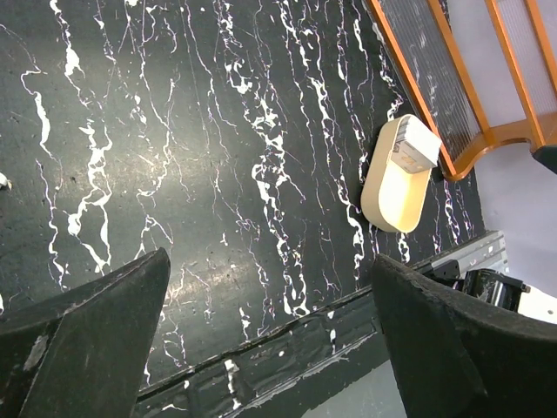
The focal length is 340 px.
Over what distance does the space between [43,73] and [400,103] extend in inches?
20.92

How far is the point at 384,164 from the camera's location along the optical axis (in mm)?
515

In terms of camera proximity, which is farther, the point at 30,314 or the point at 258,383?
the point at 258,383

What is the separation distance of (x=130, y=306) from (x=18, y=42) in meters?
0.337

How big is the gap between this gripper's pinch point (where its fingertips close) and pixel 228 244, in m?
0.273

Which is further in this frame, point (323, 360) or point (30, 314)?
point (323, 360)

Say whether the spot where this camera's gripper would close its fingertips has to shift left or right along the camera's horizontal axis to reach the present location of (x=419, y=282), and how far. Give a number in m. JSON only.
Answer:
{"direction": "right", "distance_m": 0.046}

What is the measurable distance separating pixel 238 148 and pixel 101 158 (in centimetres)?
15.9

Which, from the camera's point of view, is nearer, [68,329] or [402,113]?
[68,329]

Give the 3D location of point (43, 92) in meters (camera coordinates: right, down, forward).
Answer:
(-0.219, -0.114, 0.323)

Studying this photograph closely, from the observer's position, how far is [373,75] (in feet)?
1.870

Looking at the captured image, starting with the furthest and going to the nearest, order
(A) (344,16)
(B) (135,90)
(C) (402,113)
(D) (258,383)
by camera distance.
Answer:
(C) (402,113)
(A) (344,16)
(D) (258,383)
(B) (135,90)

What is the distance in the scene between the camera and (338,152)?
20.38 inches

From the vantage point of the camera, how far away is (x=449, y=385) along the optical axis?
3.18 inches

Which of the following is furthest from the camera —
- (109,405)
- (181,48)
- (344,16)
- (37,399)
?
(344,16)

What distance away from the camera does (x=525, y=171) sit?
69.4 centimetres

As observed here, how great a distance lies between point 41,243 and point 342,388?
0.436 m

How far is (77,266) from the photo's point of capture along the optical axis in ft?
1.085

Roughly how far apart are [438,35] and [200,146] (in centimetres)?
56.7

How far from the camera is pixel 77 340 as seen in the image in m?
0.079

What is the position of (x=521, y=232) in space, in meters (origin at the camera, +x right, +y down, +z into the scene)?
(0.539, 0.047, 0.728)

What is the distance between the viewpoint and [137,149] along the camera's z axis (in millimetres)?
366

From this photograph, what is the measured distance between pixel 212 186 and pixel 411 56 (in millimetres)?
471

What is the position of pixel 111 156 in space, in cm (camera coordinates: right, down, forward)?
(-16.6, -5.7, 35.2)

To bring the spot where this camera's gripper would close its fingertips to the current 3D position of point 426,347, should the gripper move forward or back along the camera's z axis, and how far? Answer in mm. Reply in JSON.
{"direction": "back", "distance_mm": 56}

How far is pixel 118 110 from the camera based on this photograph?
357mm

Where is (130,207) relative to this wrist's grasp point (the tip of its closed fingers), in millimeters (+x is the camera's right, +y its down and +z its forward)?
(-148, -23, 210)
